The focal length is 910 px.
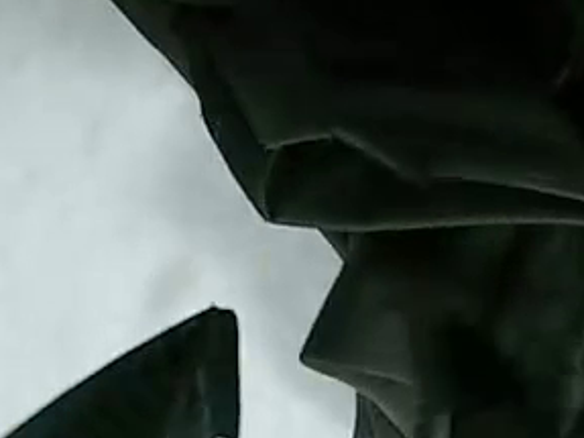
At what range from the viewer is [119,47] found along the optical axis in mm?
189

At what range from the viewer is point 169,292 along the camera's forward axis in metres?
0.207

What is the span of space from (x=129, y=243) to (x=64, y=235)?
14 millimetres

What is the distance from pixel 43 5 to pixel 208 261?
65 millimetres

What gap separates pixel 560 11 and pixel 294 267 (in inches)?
3.11

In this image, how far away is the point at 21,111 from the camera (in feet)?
0.625

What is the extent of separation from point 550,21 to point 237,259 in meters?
0.084

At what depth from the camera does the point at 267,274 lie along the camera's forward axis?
8.21 inches

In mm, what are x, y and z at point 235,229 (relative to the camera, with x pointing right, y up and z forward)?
(-13, -2, 204)

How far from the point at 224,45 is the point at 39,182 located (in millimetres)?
53

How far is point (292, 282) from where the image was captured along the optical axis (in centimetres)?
21.0

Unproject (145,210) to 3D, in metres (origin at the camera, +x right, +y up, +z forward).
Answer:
(-0.032, 0.002, 0.200)

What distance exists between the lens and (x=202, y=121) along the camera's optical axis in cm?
19.6

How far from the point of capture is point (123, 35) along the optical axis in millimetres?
189

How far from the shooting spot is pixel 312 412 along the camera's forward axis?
221mm

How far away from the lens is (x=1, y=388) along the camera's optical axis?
209 millimetres

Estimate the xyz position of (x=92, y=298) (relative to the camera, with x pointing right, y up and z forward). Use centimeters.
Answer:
(-4.5, -1.8, 20.5)
